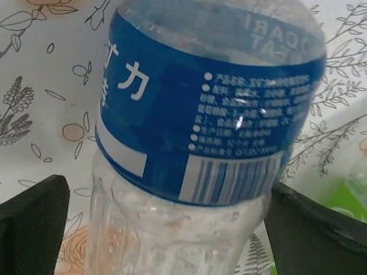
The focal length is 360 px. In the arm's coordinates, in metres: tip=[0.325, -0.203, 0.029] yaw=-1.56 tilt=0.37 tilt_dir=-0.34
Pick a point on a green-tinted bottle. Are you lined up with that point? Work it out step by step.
Green-tinted bottle: pixel (355, 197)
Where the gripper would land: (158, 158)
Offset right in the picture ~ 0.099 m
Offset up in the picture ~ -0.026 m
Picture right, in the arm's axes = (cos(yaw), sin(yaw)) = (cos(-1.56), sin(-1.56)) = (0.011, -1.000)
Picture up, in the arm's axes = (-sin(yaw), cos(yaw)) = (1.000, 0.011)
Move = offset right * picture right + offset up * picture up = 0.099 * (0.011, -1.000) + (-0.026) * (1.000, 0.011) = (-0.025, -0.099) m
Goal = tip + move = (0.325, -0.203) + (-0.025, -0.099) = (0.300, -0.302) m
Distance to move = sqrt((-0.025)**2 + (-0.099)**2) = 0.102 m
Lined up (within 0.02 m)? 0.102 >= 0.02, so no
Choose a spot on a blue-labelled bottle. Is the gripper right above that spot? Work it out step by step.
Blue-labelled bottle: pixel (209, 121)
Where the gripper would land: (158, 158)
Offset right in the picture ~ 0.007 m
Offset up in the picture ~ 0.051 m
Picture right, in the arm's axes = (cos(yaw), sin(yaw)) = (cos(-1.56), sin(-1.56)) = (0.011, -1.000)
Picture up, in the arm's axes = (-sin(yaw), cos(yaw)) = (1.000, 0.011)
Move = offset right * picture right + offset up * picture up = 0.007 * (0.011, -1.000) + 0.051 * (1.000, 0.011) = (0.051, -0.006) m
Goal = tip + move = (0.325, -0.203) + (0.051, -0.006) = (0.376, -0.209) m
Distance to move = sqrt(0.051**2 + (-0.006)**2) = 0.051 m
Lined up (within 0.02 m)? 0.051 >= 0.02, so no
